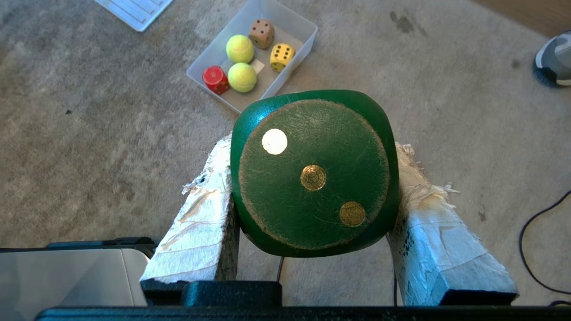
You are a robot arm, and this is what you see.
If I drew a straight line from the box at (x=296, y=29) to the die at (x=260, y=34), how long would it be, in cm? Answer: The distance is about 8.8 cm.
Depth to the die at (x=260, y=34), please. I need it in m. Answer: 0.664 m.
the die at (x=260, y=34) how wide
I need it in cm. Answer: 5.7 cm or so.
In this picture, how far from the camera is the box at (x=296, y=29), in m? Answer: Looks like 0.679 m.
